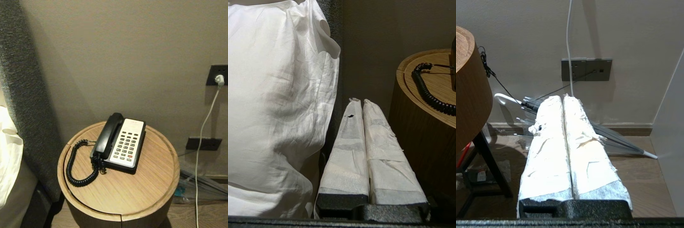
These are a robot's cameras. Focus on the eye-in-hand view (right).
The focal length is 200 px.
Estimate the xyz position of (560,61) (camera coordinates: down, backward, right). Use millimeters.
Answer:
(-183, -714, -35)

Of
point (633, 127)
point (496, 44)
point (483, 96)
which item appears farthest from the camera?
point (633, 127)

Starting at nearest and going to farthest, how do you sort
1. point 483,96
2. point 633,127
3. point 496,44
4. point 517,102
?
point 483,96
point 496,44
point 517,102
point 633,127

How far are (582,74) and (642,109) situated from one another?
0.32 m

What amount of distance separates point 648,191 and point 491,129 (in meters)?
0.75

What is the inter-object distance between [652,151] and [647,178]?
0.458 ft

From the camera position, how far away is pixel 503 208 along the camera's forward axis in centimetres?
74.1

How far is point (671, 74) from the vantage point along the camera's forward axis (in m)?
0.77

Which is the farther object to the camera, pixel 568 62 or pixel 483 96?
pixel 568 62

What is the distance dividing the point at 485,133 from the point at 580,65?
576 mm

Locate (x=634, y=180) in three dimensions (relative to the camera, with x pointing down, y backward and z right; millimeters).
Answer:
(265, -843, 252)

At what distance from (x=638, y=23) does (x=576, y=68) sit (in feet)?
0.76

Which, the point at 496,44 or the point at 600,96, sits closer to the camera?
the point at 496,44

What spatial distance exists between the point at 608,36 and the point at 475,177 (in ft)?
2.43

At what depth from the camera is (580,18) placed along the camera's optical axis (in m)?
0.61

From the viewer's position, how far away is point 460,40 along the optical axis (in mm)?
447

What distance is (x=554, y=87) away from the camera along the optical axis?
0.80 metres

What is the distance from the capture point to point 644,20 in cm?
62.3

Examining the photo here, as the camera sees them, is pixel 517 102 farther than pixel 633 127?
No

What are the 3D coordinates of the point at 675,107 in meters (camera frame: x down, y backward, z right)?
(-0.023, -0.753, 0.361)

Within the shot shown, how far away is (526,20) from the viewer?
23.81 inches

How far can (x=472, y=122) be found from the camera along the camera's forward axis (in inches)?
16.29

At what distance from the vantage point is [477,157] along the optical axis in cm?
89.6
